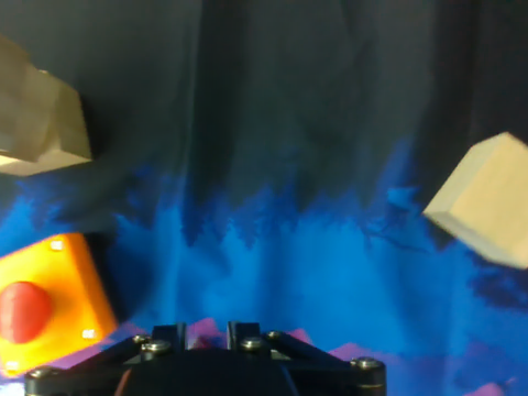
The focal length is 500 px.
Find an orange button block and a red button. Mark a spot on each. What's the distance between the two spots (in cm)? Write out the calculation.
Orange button block: at (46, 312), depth ≈ 31.9 cm
Red button: at (24, 303), depth ≈ 31.7 cm
Gap across the image ≈ 1.5 cm
Depth gap = 31.9 - 31.7 = 0.2 cm
Distance = √(gap across the image² + depth gap²) = √(1.5² + 0.2²) = 1.5 cm
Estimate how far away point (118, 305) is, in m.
0.40
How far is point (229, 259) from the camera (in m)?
0.39
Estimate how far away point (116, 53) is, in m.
0.41
